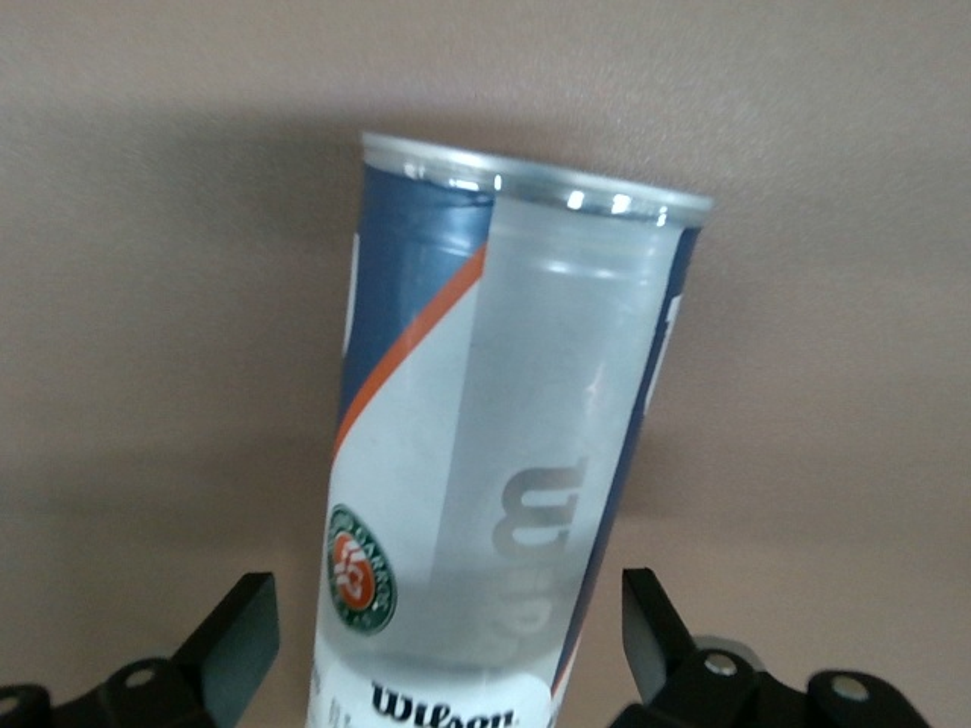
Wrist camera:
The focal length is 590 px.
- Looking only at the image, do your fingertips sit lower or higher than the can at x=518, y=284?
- Lower.
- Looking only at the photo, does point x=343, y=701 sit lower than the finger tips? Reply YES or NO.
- YES.
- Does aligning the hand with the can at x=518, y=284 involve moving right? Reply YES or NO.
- YES.
